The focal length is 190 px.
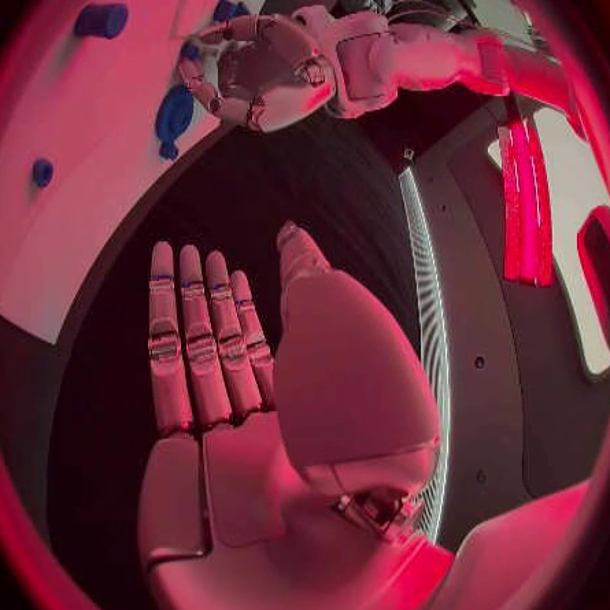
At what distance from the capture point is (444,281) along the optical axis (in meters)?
1.69

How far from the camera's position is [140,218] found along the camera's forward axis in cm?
19.2

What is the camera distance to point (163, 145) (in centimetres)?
15.3

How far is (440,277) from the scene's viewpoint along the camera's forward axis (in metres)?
1.75

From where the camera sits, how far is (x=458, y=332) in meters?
1.43

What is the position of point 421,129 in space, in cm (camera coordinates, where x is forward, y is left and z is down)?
(189.9, -171.0, -201.2)

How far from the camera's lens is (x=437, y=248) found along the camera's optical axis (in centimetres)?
183.3

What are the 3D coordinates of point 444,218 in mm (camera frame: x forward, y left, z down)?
(1779, -1701, -826)

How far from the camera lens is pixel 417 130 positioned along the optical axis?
76.42 inches

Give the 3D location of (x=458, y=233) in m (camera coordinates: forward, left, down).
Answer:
(1.588, -1.712, -0.623)

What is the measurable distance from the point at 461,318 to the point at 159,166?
7.031ft

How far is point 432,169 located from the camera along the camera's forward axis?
2006mm

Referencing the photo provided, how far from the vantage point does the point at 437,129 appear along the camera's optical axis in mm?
1789

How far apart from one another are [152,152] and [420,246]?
261.3cm

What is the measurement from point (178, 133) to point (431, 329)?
85.98 inches

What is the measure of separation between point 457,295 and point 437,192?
1.18 meters
